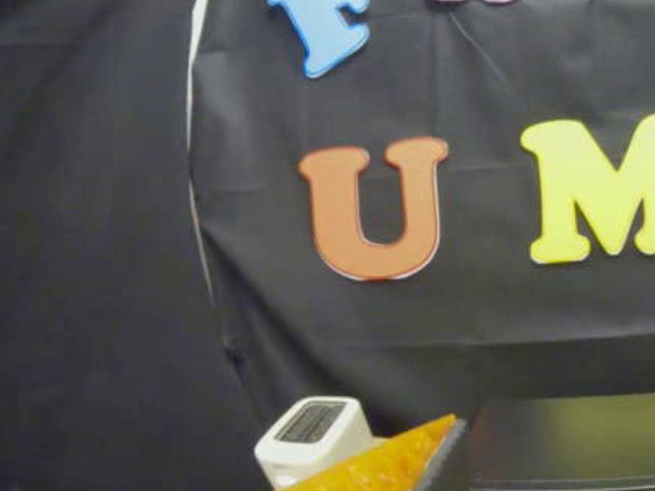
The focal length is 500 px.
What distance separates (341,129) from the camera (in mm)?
1008

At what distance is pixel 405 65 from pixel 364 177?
0.270 meters

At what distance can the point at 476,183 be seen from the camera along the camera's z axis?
88.4cm

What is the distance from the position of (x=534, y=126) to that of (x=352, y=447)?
28.12 inches

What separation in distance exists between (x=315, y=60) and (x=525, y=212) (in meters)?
0.599

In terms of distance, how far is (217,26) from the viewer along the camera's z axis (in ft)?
3.792

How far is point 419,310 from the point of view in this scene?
94.6 centimetres

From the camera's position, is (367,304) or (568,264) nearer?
(568,264)

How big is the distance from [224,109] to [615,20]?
0.876 metres

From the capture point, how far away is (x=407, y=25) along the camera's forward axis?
3.085 feet

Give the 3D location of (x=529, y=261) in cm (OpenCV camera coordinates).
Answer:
(36.8, 3.5, 84.6)

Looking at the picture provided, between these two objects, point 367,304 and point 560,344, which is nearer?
point 560,344

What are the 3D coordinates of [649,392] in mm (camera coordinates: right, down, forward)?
(571, 335, 746)

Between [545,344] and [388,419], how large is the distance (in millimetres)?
388

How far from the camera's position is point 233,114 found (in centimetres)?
110.9

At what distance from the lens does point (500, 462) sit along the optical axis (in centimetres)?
49.4

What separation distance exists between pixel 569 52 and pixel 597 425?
0.755 meters

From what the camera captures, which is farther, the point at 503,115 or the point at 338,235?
the point at 338,235

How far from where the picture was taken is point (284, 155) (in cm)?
106.9

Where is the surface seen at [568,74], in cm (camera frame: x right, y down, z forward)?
(42.2, -37.5, 79.2)

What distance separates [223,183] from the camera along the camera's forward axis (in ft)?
3.661
